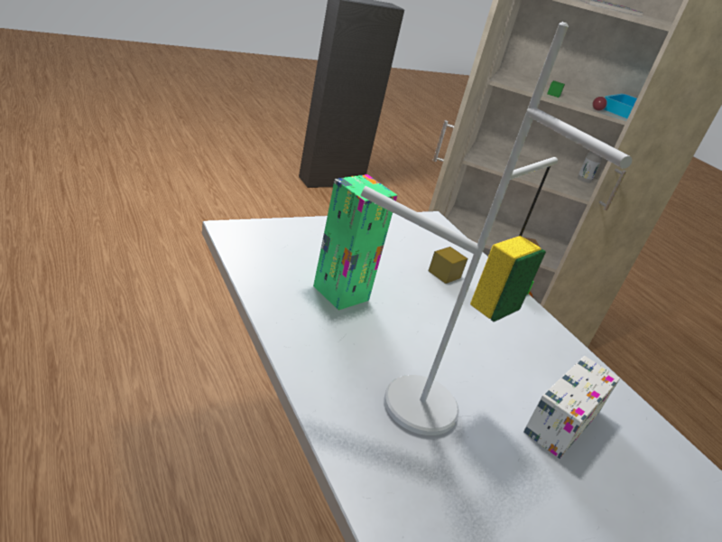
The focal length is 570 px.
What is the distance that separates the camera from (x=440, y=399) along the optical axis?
0.80 m

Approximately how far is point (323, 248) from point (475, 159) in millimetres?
1227

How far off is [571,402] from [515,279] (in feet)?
0.68

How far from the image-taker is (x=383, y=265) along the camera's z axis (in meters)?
1.10

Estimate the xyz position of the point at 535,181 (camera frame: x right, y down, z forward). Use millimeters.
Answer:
(602, -309, 1963)

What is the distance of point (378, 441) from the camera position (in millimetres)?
732

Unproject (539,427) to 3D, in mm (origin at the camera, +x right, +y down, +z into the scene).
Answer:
(244, 214, 779)

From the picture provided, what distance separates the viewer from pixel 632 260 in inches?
75.77

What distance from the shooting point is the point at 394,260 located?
44.18 inches

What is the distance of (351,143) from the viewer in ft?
9.27

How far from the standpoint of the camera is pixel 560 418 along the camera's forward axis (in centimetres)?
75.2

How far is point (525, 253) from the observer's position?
681 mm

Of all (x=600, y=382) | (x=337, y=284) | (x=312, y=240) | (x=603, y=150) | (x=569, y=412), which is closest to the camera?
(x=603, y=150)

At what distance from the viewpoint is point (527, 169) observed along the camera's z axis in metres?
0.63

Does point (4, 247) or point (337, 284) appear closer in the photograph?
point (337, 284)

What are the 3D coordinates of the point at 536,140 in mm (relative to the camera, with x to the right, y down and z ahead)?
(657, -488, 2132)

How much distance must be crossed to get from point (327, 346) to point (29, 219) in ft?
5.80

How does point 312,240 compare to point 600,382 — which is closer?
point 600,382

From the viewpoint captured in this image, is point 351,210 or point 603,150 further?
point 351,210

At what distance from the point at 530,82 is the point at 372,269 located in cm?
131.8

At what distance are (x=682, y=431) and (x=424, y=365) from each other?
1.47m

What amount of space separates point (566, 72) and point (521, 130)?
63.61 inches

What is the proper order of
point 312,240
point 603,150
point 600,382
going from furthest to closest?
1. point 312,240
2. point 600,382
3. point 603,150
